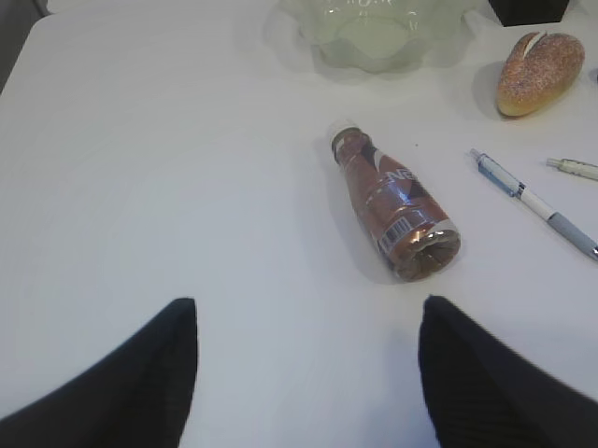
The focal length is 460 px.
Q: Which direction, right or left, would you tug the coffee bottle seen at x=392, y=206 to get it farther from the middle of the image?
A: right
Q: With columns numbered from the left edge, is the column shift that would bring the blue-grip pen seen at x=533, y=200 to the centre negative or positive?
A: negative
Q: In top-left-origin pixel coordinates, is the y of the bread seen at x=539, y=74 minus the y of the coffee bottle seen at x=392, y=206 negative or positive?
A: negative
